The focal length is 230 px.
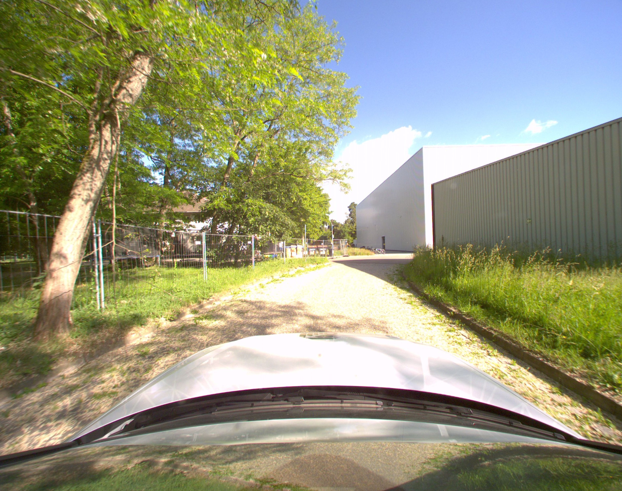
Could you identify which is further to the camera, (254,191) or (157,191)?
(254,191)

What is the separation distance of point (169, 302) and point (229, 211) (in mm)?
8782

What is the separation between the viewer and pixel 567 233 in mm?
8209

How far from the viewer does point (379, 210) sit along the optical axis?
5307cm

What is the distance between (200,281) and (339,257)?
19.3 meters

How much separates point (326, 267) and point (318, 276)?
4616 millimetres

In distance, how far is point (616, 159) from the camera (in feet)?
22.4

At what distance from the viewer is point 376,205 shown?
55.7 meters

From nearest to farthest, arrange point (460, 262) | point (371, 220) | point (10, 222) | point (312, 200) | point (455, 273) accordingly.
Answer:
point (460, 262), point (455, 273), point (10, 222), point (312, 200), point (371, 220)

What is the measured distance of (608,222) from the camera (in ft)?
23.1

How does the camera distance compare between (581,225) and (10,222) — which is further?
(10,222)

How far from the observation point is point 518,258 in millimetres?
5980

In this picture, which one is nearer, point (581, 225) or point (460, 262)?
point (460, 262)

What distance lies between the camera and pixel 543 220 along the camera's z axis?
9.03 meters

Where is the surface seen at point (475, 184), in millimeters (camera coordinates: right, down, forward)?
(8706, -3203, 12618)

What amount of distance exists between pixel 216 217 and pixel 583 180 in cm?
1568

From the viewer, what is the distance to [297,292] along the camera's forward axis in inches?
290

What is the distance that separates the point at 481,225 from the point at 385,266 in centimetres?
564

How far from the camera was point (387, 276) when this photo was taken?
425 inches

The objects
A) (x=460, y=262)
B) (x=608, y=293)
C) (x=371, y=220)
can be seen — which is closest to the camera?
(x=608, y=293)

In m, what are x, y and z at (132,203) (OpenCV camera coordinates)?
(-15.12, -3.30, 19.25)

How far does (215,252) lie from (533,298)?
44.2ft

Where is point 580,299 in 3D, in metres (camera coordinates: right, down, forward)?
(4.12, 0.84, 3.61)
